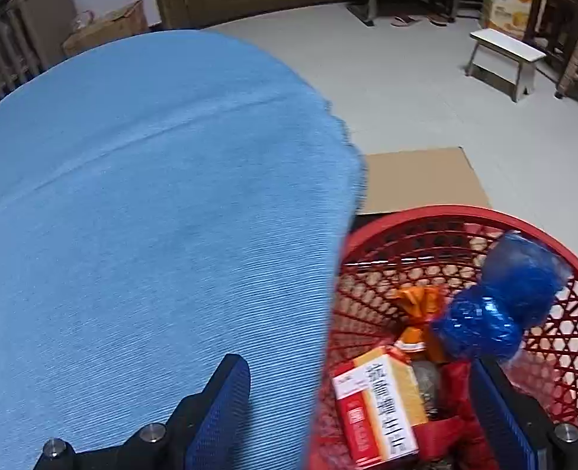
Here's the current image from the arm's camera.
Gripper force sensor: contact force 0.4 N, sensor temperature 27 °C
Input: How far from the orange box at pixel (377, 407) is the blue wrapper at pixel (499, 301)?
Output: 0.116 m
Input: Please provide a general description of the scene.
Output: A surface covered in blue fabric fills much of the view, and a red perforated basket holding a small box and several shiny, colourful wrapped items stands beside it. Behind them is a pale floor with a flat piece of cardboard and a small white stool. Dark gripper parts are visible along the lower edge.
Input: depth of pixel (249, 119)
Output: 0.274 m
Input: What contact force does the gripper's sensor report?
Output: 0.4 N.
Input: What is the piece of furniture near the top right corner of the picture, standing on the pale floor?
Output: A small white stool.
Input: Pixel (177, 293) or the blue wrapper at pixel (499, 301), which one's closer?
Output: pixel (177, 293)
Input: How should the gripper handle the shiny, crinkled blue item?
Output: It should be grasped gently so that its thin wrapping is not torn or crushed.
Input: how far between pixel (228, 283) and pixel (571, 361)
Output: 0.260 m
